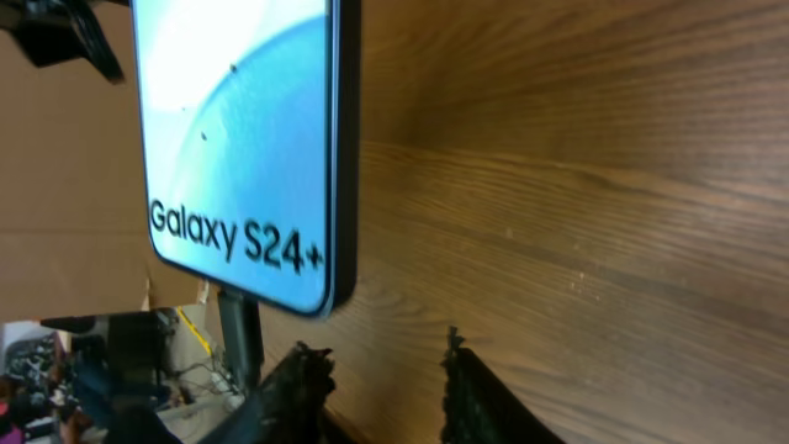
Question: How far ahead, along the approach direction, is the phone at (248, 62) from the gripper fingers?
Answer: 1.6 centimetres

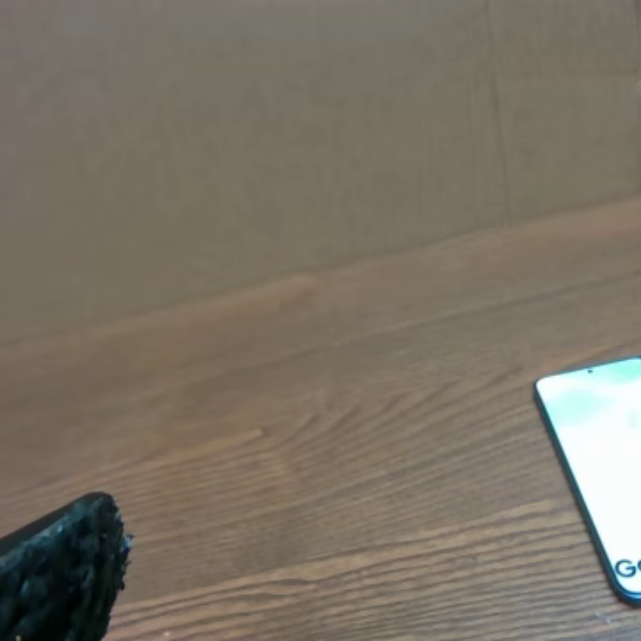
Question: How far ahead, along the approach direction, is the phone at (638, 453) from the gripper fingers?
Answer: 17.5 centimetres

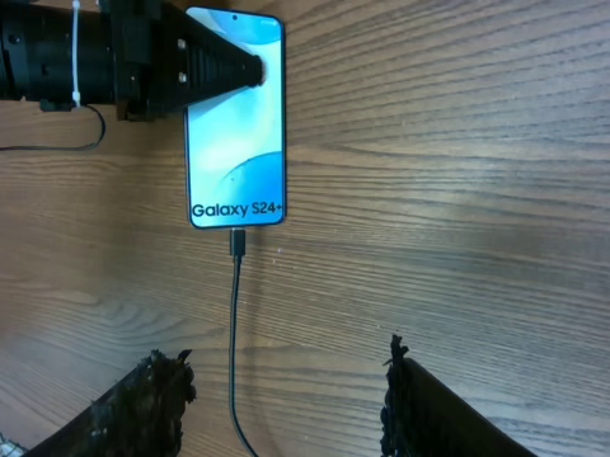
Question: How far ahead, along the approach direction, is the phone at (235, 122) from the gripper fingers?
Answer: 23.8 centimetres

